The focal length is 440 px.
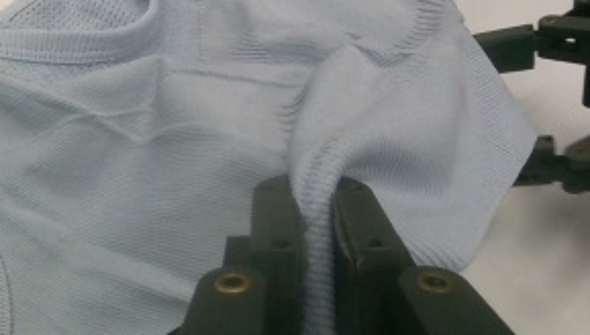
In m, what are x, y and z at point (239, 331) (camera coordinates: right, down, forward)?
(-0.008, 0.023, 0.059)

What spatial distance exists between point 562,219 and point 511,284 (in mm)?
63

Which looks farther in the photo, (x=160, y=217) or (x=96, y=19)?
(x=96, y=19)

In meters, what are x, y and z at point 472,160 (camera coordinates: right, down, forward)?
(0.067, -0.003, 0.173)

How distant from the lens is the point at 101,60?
196mm

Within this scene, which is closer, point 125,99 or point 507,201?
point 125,99

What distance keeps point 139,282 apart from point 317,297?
0.080 m

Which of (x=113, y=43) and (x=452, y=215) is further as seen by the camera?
(x=113, y=43)

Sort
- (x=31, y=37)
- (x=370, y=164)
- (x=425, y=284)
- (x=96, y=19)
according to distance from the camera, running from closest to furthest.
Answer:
(x=425, y=284) → (x=370, y=164) → (x=31, y=37) → (x=96, y=19)

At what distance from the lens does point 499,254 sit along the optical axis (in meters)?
0.219

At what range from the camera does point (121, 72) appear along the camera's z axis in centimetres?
19.1

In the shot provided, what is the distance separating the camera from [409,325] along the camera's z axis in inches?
2.59

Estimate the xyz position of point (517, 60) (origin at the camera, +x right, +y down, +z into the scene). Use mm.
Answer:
(123, -59, 256)

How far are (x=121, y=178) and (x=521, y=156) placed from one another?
0.157 meters

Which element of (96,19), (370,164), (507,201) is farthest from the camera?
(507,201)

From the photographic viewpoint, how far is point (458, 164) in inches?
6.70

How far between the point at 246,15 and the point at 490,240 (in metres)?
0.165

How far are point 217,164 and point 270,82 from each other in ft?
0.173

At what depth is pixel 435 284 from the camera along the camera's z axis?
0.072m

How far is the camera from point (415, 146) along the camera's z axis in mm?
157

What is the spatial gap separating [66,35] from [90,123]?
4.4 centimetres

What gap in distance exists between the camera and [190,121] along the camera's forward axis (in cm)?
17.9

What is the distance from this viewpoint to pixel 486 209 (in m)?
0.161
